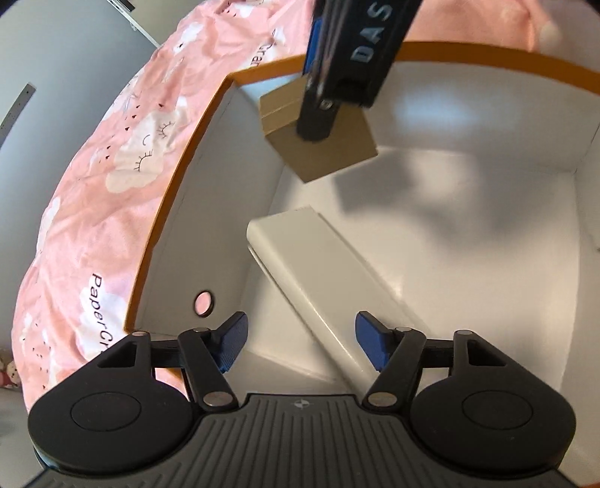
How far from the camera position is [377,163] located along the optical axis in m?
0.22

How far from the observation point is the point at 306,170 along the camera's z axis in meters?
0.16

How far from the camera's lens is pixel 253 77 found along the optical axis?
0.17 meters

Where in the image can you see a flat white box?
(318,270)

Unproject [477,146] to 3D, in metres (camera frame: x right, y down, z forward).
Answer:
(0.131, -0.078, 0.168)

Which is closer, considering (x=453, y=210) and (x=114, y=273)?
(x=453, y=210)

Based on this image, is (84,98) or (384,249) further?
(84,98)

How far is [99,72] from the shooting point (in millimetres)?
1132

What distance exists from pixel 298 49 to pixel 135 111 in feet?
1.25

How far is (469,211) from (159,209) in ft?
0.70

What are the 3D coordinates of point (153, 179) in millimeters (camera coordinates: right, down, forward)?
(-231, -113, 386)

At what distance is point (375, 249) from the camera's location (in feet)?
0.66

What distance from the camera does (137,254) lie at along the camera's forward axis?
0.925 feet

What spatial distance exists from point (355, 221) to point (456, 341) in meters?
0.14

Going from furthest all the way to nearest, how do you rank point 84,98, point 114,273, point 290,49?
point 84,98 > point 290,49 > point 114,273

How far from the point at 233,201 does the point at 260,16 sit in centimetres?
53.4

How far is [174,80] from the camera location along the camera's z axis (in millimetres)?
509

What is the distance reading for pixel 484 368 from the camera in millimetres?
64
